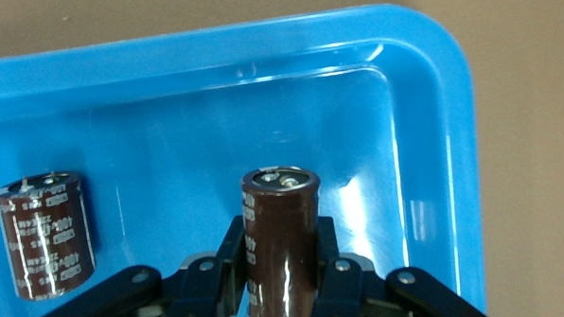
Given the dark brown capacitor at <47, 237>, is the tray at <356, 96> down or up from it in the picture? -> Up.
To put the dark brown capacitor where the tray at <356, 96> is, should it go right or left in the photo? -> Right.
